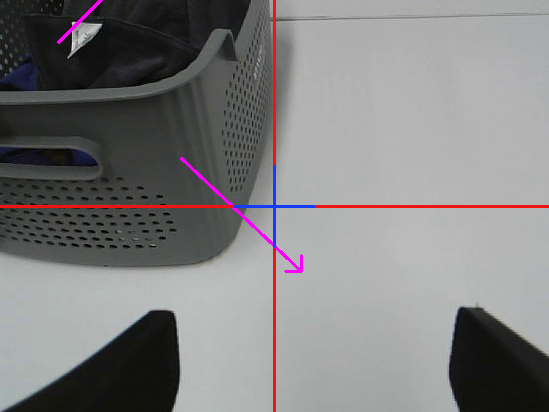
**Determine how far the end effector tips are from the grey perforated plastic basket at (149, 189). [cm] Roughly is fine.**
25

